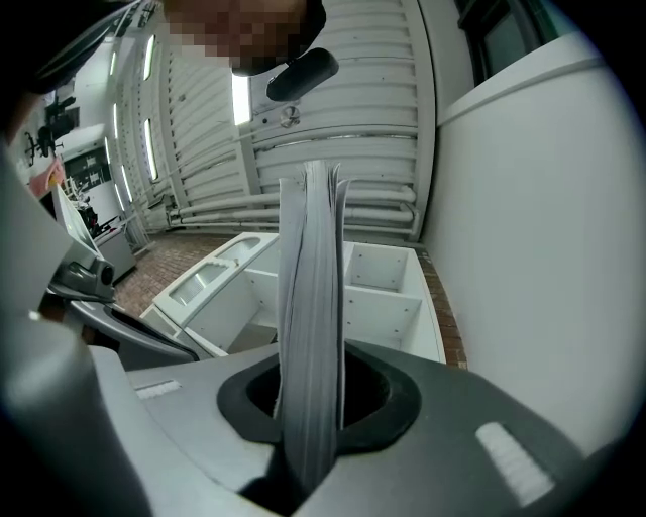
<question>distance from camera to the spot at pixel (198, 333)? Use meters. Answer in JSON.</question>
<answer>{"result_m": 0.402}</answer>
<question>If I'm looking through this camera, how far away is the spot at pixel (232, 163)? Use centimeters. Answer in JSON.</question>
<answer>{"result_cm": 170.7}</answer>
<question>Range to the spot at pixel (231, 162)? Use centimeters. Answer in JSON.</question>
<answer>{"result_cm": 170.0}</answer>
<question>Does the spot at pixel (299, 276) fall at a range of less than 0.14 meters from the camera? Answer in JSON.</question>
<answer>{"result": true}</answer>
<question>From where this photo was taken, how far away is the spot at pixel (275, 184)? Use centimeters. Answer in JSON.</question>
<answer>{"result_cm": 173.5}</answer>
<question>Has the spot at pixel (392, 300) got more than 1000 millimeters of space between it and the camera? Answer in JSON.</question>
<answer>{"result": false}</answer>
